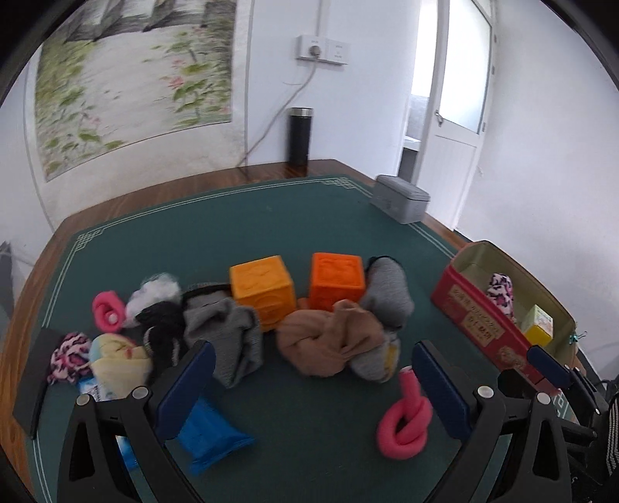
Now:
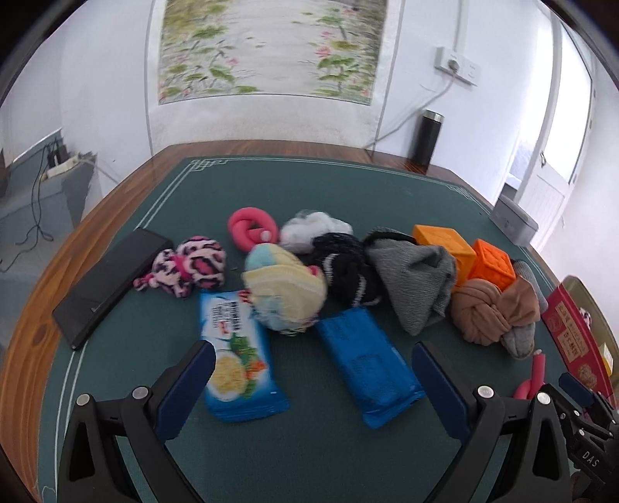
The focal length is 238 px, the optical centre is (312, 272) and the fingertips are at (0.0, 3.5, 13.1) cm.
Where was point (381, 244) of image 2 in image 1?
[192, 304]
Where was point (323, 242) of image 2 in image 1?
[142, 319]
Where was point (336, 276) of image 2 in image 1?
[155, 347]
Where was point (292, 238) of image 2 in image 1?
[130, 315]
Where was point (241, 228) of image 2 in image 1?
[99, 313]
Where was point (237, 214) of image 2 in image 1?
[96, 299]
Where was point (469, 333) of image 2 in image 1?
[303, 370]
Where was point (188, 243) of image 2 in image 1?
[64, 343]
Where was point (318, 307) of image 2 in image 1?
[141, 381]
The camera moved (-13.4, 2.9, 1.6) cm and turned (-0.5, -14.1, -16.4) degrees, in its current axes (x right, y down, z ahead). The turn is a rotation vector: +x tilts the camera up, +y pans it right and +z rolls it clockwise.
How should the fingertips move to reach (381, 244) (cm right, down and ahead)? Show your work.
Same point in image 1: (192, 304)
Lens distortion: too large to triangulate
Estimated depth ≈ 21.8 cm
Right of the camera ≈ 6.5 cm
Down from the camera ≈ -2.6 cm
Offset = (right, down, depth) − fingertips = (6.5, -2.6, 21.8) − (0.0, 3.5, 13.1) = (6.5, -6.1, 8.7) cm
Would closing now pinch that exact spot? no
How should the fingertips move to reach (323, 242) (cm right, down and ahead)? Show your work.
Same point in image 1: (142, 319)
Lens distortion: too large to triangulate
Estimated depth ≈ 20.7 cm
Right of the camera = (x − centre x) × depth / focal length = (323 − 312) × 20.7 / 238 = 1.0 cm
Down from the camera = (y − centre y) × depth / focal length = (242 − 272) × 20.7 / 238 = -2.6 cm
Offset = (right, down, depth) − fingertips = (1.0, -2.6, 20.7) − (0.0, 3.5, 13.1) = (1.0, -6.1, 7.6) cm
Would closing now pinch that exact spot? no
